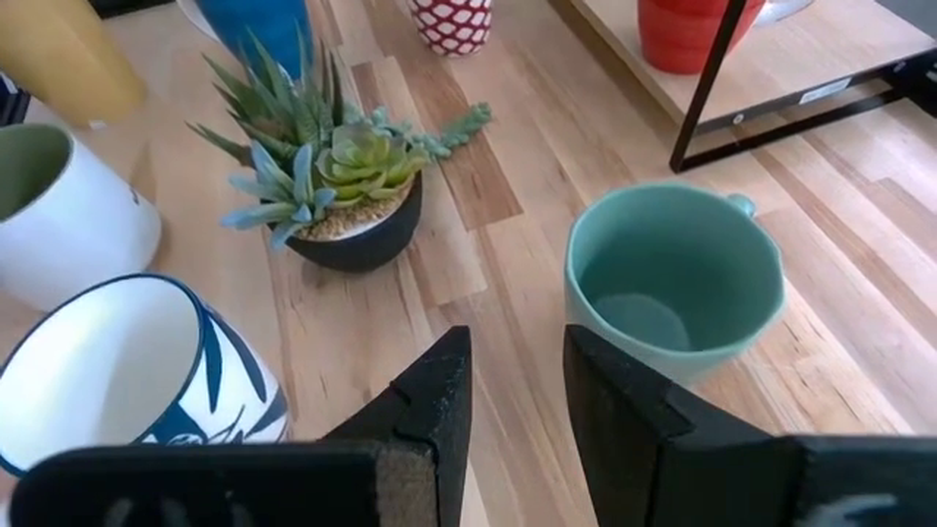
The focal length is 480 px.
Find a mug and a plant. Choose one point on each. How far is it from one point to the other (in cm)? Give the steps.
Mug: at (675, 275), depth ≈ 26.1 cm
Plant: at (369, 166), depth ≈ 27.4 cm
Offset in the image plane ≈ 18.3 cm
Depth offset = 27.4 - 26.1 = 1.3 cm
Distance = sqrt(offset in the image plane^2 + depth offset^2) = sqrt(18.3^2 + 1.3^2) = 18.3 cm
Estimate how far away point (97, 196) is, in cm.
29.5
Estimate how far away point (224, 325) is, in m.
0.214
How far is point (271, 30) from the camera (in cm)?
39.8
